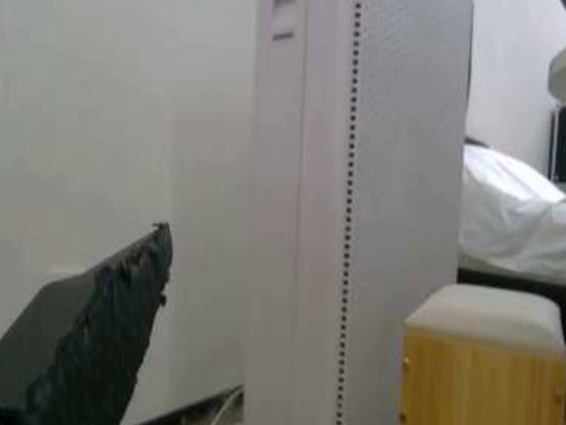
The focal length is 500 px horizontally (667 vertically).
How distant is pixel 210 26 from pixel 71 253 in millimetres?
608

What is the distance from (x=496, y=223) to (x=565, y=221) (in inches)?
10.13

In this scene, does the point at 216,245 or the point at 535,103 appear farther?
the point at 535,103

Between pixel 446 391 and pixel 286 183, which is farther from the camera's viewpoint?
pixel 286 183

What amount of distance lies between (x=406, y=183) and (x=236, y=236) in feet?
2.09

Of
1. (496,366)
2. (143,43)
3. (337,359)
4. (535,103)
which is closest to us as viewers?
(496,366)

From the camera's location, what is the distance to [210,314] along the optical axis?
1.53 metres

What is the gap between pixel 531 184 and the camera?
1.99m

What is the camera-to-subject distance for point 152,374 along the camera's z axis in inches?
54.65

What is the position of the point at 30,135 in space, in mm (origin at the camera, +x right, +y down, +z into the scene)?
(-541, -122, 1136)

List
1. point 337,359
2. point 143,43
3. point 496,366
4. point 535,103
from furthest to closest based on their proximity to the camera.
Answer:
point 535,103, point 143,43, point 337,359, point 496,366

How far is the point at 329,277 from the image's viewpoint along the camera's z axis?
1.00 m

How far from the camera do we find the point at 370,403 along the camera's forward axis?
42.55 inches

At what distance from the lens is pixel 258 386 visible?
114.4cm

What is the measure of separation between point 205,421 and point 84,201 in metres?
0.62

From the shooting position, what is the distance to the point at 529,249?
1783 mm

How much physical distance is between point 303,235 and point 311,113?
0.19 metres

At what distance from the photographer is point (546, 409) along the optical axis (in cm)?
66.2

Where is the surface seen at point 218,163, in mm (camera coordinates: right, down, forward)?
(-186, -108, 1515)

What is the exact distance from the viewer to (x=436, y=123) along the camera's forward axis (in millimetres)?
1200

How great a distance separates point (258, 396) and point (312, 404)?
0.16 meters

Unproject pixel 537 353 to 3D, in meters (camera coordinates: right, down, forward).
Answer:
(0.368, 0.153, 0.670)
